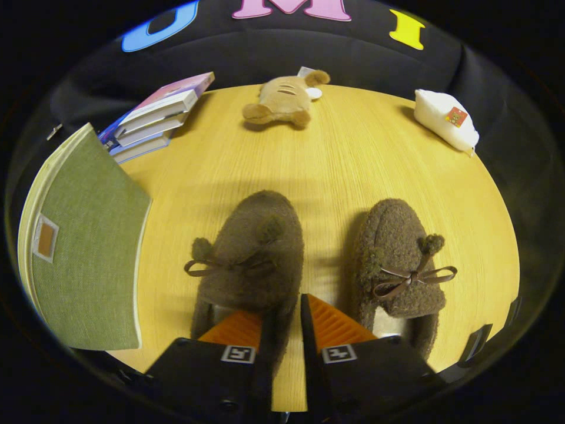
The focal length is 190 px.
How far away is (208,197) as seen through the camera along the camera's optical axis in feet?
0.841

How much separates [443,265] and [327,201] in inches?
7.50

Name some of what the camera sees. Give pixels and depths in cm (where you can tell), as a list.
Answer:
- green storage box (85, 248)
- white pouch (447, 117)
- plush toy (282, 103): 28.5 cm
- wooden table (344, 159): 28.1 cm

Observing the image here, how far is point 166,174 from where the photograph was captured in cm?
28.6

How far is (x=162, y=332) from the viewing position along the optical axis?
158mm

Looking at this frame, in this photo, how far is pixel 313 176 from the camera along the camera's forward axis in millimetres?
265

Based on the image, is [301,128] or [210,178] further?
[301,128]

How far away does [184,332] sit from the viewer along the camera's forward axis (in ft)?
0.528

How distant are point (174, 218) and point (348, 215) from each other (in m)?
0.233

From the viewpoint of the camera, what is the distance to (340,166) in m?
0.273

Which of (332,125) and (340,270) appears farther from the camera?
(332,125)

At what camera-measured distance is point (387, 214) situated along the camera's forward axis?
0.507 feet

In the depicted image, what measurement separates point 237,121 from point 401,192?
344mm

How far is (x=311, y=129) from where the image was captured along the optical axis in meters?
0.327

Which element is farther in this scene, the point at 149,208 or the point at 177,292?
the point at 149,208

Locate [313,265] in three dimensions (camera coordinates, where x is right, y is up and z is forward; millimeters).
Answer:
(33, -66, 199)

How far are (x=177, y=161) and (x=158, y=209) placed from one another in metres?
0.111

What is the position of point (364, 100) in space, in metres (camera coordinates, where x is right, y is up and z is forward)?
(0.218, 0.353, 0.411)
